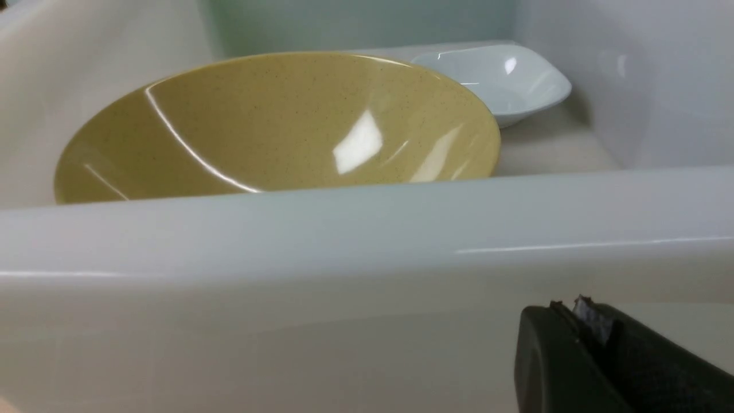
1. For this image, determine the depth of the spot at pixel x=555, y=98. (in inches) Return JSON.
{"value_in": 16.4}
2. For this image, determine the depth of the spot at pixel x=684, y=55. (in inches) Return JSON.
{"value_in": 12.9}
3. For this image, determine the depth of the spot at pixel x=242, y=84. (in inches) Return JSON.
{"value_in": 13.5}
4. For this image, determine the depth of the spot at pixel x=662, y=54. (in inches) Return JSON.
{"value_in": 13.8}
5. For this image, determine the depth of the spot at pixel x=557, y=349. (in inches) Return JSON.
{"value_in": 3.5}
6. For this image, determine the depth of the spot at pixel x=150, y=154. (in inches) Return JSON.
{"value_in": 11.4}
